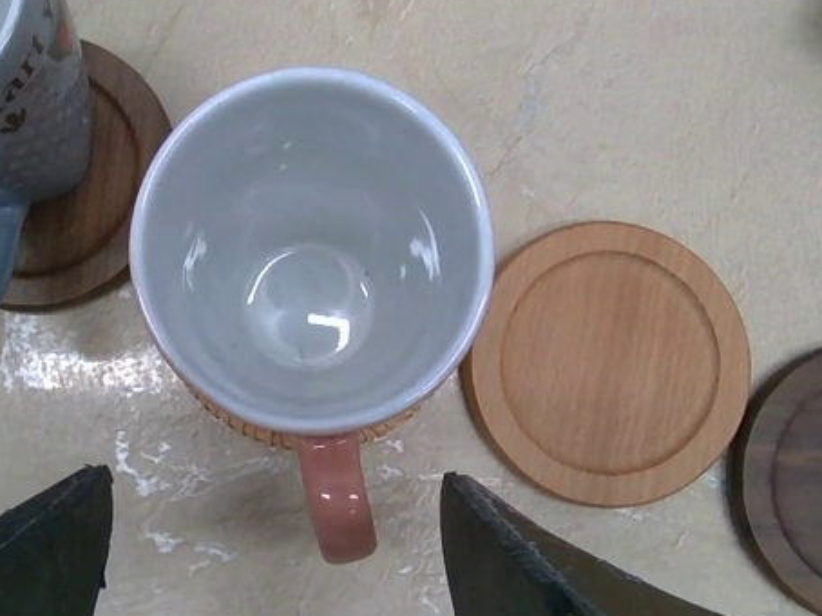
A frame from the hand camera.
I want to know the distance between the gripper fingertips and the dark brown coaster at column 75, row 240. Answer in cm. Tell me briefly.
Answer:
Estimated at 11.7 cm.
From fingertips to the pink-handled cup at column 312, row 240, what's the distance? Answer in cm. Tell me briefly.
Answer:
Around 9.0 cm, I'd say.
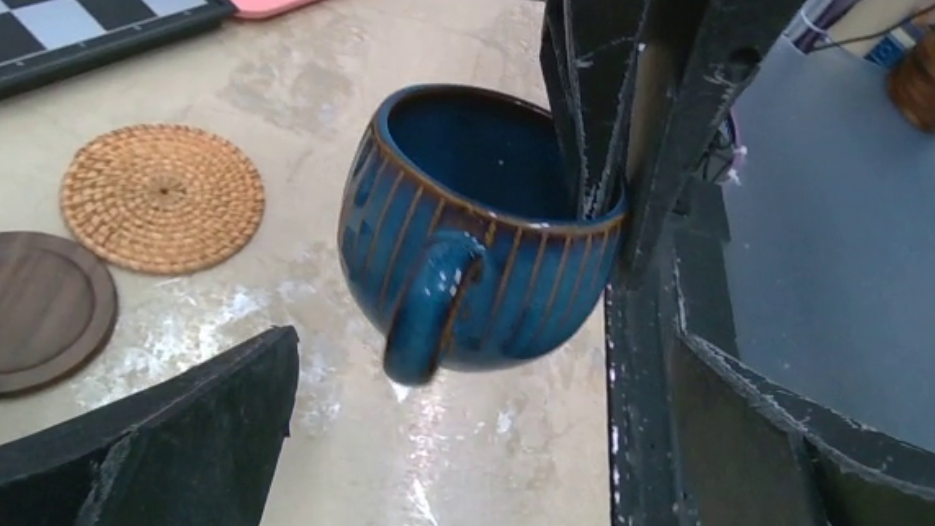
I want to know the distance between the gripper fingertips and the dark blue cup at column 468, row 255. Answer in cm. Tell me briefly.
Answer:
Estimated at 2.2 cm.
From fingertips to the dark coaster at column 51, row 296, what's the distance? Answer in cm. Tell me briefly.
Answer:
Around 28.7 cm, I'd say.
